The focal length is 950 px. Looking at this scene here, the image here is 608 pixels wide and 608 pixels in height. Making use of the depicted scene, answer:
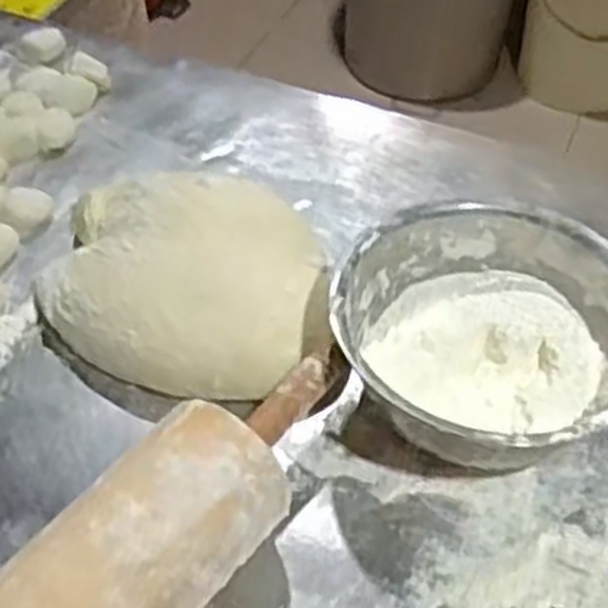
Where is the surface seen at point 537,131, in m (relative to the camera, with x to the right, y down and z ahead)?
(0.429, -0.318, 1.732)

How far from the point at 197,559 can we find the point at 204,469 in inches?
1.64

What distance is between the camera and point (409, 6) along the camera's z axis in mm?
1547

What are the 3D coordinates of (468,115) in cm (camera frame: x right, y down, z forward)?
(30.6, -35.1, 176.0)

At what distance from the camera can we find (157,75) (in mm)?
756

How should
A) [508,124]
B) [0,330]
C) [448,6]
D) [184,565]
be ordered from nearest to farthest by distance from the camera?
[184,565], [0,330], [448,6], [508,124]

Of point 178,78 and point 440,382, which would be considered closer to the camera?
point 440,382

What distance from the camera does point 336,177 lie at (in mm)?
703

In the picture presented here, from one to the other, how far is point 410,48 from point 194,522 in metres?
1.30

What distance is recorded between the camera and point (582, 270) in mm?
575

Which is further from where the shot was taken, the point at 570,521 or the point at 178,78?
the point at 178,78

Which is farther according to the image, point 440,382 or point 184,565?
point 440,382

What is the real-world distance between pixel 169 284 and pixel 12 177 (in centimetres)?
16.8

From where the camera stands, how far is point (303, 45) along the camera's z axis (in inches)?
73.76

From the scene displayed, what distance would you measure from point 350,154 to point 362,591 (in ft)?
1.12

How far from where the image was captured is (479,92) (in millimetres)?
1742

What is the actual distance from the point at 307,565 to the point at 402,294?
0.18 m

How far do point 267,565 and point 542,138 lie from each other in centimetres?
138.6

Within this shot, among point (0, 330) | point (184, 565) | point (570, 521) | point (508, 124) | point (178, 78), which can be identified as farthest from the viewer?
point (508, 124)

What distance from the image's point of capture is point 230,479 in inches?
17.83

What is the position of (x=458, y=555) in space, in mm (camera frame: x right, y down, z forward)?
(84, 138, 513)

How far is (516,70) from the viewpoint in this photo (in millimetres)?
1728

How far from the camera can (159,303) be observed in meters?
0.57
